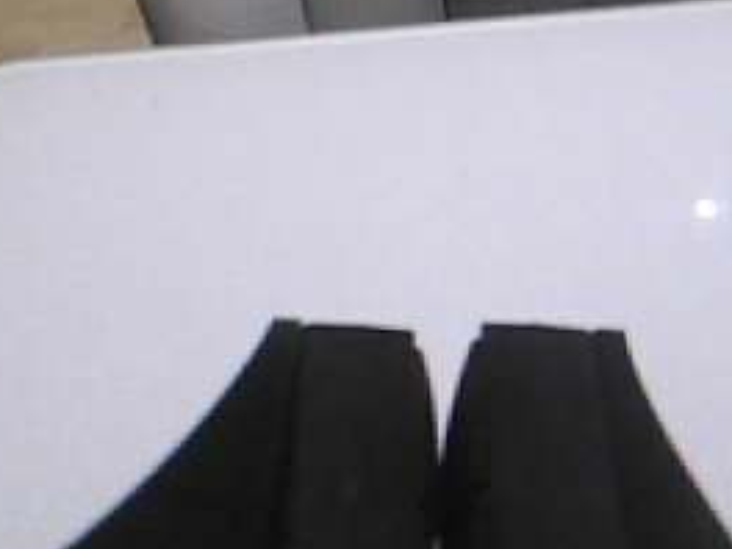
real distance the point at 702,253 to the point at 550,306 - 7.9 centimetres
depth reading for the point at 719,206 - 65.4 centimetres
depth of the point at 253,178 - 72.8 centimetres
estimated depth of the point at 162,73 - 83.2 centimetres
the point at 702,253 compared to the point at 101,120, nearer - the point at 702,253
the point at 550,306 z distance from camera - 61.4 centimetres
camera depth of the point at 691,397 - 55.8 centimetres
